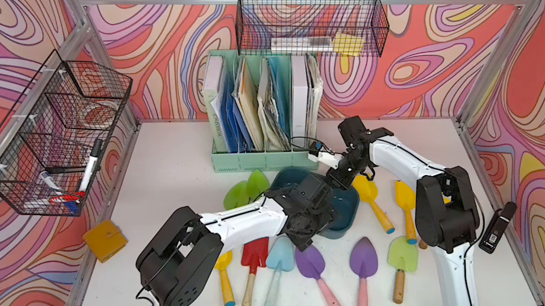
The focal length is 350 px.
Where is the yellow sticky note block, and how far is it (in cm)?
(106, 239), 94.0 cm
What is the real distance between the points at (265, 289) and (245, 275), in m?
0.061
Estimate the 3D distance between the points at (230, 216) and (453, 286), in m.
0.423
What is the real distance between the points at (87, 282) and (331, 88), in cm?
91.0
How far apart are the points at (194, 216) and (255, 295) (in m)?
0.422
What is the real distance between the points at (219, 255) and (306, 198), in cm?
27.2
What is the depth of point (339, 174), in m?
0.925
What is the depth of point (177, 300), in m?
0.475
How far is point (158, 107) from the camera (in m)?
1.228
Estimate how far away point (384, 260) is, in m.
0.906
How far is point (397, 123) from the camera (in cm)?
124.7
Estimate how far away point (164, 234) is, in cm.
51.4
